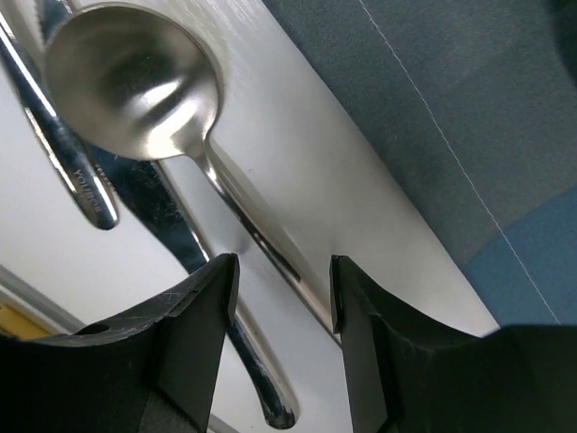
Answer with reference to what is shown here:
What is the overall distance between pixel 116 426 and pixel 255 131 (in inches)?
3.79

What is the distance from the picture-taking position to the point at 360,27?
112 millimetres

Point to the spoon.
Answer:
[134,84]

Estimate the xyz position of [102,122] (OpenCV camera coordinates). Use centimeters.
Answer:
(-5.9, -3.0, 11.7)

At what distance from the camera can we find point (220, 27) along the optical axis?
0.116 m

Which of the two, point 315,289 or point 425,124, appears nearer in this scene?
point 425,124

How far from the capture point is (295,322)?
0.173 meters

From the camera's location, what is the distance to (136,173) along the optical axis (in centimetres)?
13.9

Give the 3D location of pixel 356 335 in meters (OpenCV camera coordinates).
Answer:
(0.018, 0.031, 0.097)

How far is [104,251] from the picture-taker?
0.160m

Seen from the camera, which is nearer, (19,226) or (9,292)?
(19,226)

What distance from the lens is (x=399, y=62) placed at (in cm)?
11.6

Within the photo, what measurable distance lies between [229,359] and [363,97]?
141mm

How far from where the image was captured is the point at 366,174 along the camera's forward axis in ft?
0.445

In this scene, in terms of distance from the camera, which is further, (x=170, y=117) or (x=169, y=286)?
(x=169, y=286)

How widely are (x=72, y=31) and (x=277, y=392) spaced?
0.593ft

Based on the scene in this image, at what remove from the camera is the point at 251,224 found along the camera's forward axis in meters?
0.149

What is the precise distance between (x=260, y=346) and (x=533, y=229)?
13.1 cm
